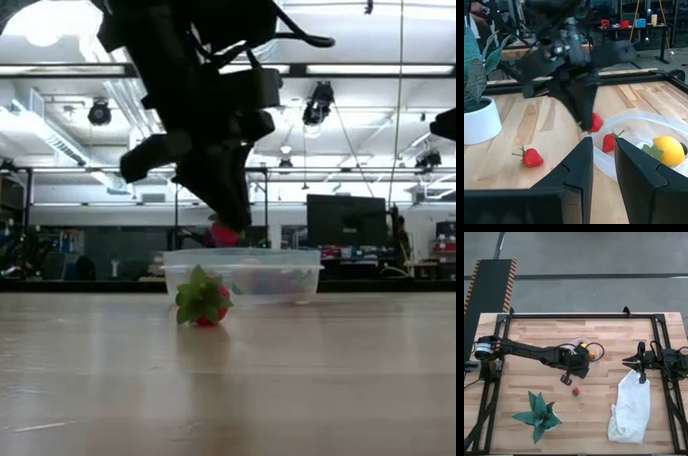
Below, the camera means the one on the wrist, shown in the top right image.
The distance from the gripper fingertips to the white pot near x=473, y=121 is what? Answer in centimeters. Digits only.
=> 39.3
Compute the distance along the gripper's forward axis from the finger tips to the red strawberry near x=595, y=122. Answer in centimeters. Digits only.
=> 19.8
